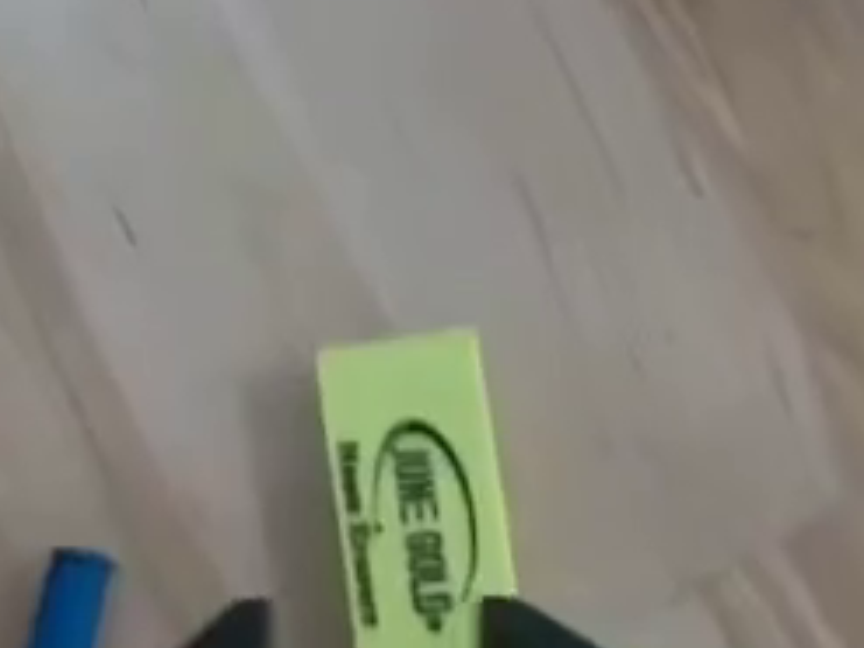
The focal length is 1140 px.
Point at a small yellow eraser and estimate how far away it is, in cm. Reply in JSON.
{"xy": [407, 534], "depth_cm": 13.6}
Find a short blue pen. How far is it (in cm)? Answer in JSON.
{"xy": [57, 642], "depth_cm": 14.2}
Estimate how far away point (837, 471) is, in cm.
13.6
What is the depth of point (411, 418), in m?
0.14
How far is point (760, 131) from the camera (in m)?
0.14
